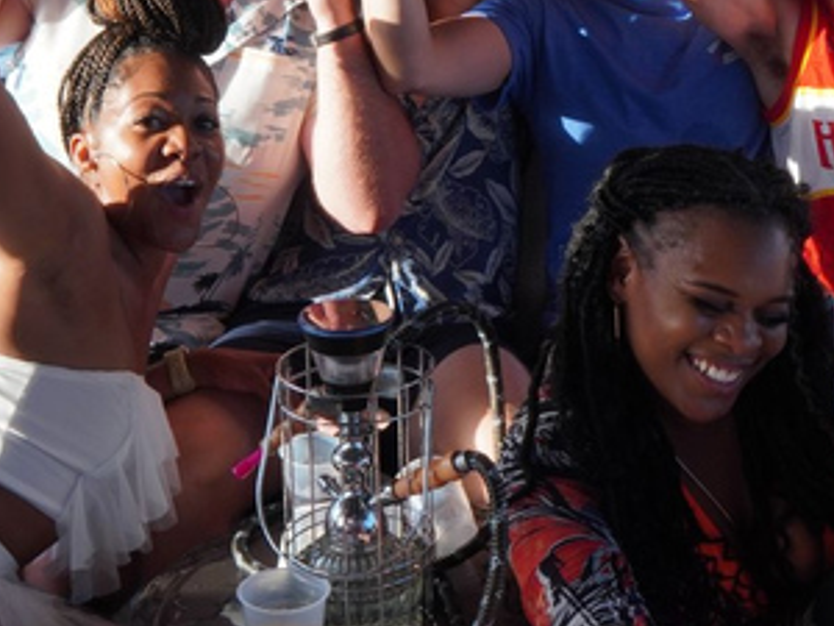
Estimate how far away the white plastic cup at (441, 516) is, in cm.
213.7
